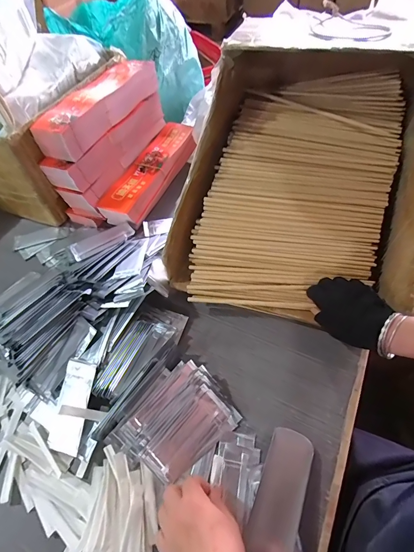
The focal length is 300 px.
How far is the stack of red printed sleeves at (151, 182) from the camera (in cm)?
74.1
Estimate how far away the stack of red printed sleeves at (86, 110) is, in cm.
65.3
